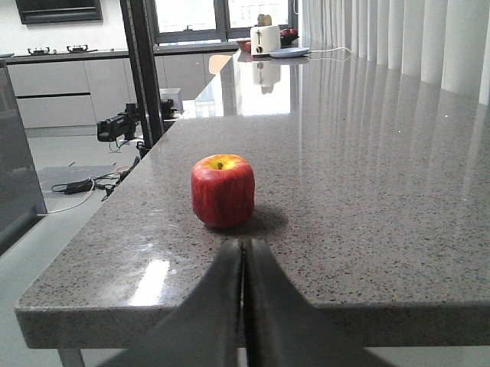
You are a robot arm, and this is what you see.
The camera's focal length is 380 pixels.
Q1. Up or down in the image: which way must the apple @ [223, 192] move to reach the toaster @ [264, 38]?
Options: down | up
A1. up

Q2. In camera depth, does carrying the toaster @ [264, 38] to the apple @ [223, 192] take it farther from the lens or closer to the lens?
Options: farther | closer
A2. closer

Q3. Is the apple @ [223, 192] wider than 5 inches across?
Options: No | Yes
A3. No

